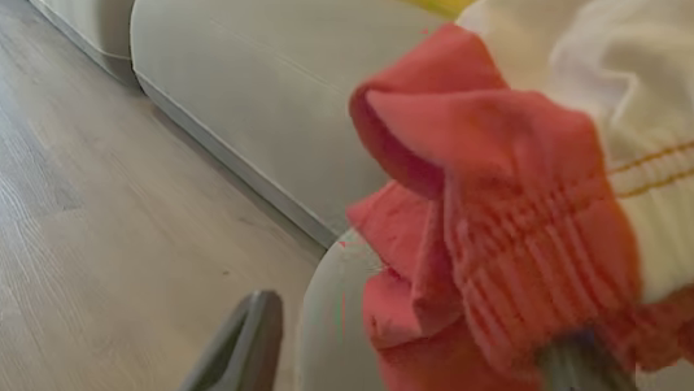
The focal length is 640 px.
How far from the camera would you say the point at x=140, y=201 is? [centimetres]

~134.7 centimetres

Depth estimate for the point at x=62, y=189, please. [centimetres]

~138.2 centimetres

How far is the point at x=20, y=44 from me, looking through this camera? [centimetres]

~225.7 centimetres

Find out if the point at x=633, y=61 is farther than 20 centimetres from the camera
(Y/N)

N

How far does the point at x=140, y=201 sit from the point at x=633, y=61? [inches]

~52.5 inches

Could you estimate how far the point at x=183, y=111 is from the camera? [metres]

~1.491 metres

